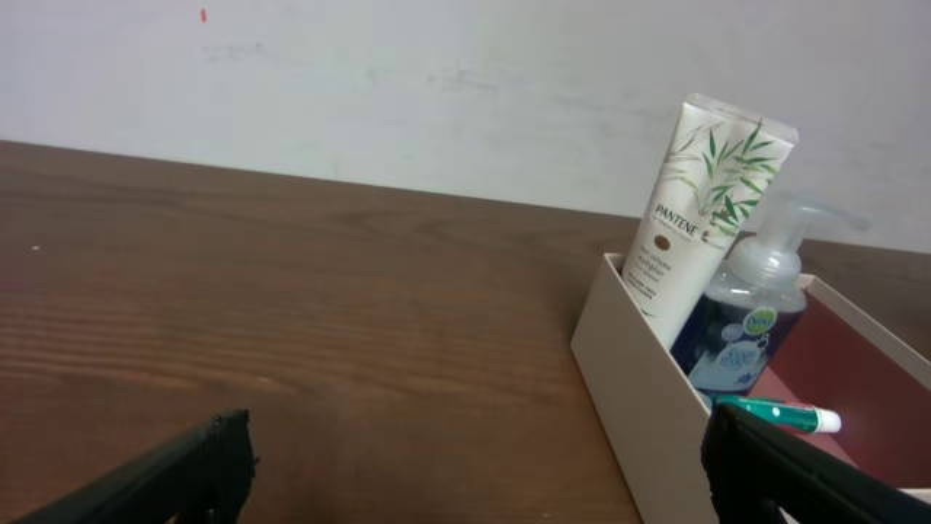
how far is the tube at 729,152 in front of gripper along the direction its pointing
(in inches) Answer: 7.6 in or so.
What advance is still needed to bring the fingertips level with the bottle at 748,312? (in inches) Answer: Something like 7.9 in.
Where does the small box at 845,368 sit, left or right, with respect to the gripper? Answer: I'd say right.
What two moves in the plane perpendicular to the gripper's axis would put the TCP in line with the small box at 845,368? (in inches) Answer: Shift 11.1 in to the right and 6.0 in down.
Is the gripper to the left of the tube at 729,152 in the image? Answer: yes
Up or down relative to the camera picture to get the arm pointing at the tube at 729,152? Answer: Looks like up.
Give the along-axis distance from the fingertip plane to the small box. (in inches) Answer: It's 8.2 in.
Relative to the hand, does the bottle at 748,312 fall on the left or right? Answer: right
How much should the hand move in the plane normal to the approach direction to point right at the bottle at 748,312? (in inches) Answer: The sideways and vertical offset from the gripper's axis to the bottle at 748,312 is 7.5 in to the right and 3.9 in down.
